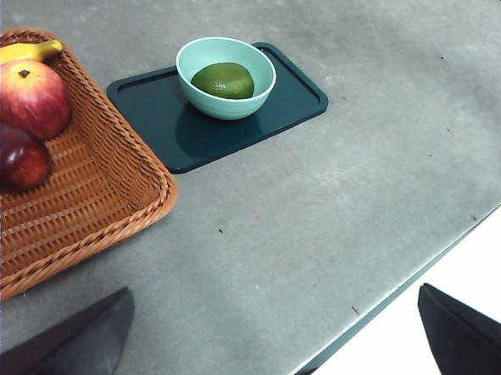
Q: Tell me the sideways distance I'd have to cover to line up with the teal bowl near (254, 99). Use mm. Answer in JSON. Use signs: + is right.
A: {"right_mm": -28}
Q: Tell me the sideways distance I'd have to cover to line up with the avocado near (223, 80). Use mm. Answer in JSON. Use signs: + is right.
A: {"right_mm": -68}
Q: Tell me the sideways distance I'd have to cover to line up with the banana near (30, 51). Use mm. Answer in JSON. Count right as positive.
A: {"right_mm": -257}
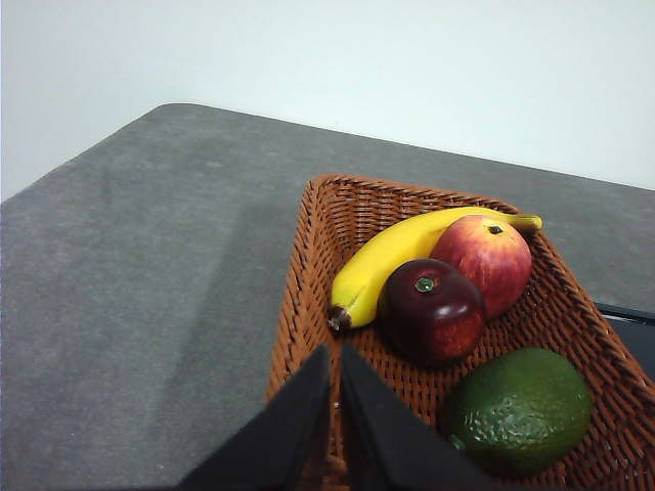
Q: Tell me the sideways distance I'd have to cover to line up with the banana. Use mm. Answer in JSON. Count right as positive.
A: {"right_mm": 42}
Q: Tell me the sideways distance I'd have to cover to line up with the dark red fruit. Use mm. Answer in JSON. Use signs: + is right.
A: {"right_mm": 54}
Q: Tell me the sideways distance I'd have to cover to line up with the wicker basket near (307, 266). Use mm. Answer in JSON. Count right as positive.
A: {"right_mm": -18}
